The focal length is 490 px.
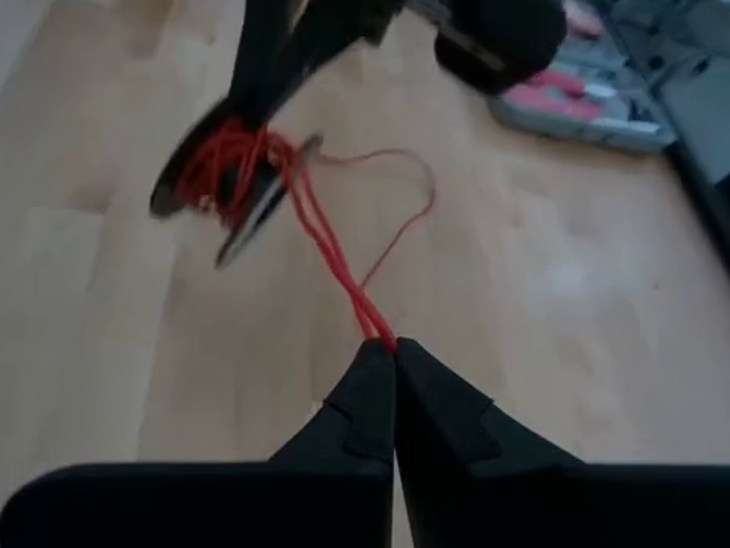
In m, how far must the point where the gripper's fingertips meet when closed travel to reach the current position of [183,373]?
0.180

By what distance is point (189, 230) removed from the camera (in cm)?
30.3

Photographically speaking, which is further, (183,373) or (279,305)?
(279,305)

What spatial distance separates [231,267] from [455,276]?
6.09 inches

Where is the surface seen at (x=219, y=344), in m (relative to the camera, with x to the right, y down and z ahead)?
(-0.081, 0.039, 0.270)

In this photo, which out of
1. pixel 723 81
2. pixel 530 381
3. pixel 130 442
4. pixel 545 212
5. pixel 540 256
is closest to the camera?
pixel 130 442

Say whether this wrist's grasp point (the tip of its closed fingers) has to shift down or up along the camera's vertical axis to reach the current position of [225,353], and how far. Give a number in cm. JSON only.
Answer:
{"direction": "down", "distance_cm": 2.5}

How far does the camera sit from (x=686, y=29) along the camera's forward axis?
299.0 centimetres

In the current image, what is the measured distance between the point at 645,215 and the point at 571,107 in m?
0.126

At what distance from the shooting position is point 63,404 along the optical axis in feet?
0.750

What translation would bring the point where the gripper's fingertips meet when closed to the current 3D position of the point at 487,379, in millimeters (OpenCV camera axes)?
(71, 48, 205)

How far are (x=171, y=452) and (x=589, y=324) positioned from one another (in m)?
0.295

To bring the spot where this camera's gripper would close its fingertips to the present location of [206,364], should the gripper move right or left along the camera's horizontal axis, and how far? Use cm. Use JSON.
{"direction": "left", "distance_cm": 9.1}

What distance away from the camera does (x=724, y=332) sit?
412mm

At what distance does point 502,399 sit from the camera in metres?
0.309

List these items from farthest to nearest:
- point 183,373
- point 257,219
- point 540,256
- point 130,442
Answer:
point 540,256, point 183,373, point 130,442, point 257,219

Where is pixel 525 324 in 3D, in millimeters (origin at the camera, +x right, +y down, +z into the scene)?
(111, 36, 349)

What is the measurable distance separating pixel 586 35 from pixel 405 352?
630 mm

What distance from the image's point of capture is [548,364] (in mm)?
336

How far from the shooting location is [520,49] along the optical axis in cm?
19.2

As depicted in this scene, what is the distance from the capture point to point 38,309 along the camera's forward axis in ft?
0.814

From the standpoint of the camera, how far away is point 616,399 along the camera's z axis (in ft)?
1.111

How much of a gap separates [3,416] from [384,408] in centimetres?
22.8

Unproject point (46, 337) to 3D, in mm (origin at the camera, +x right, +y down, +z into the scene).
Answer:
(-162, 32, 243)

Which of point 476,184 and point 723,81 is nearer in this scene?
point 476,184

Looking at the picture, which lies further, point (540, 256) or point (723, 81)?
point (723, 81)

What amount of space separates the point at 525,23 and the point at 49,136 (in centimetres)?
28.9
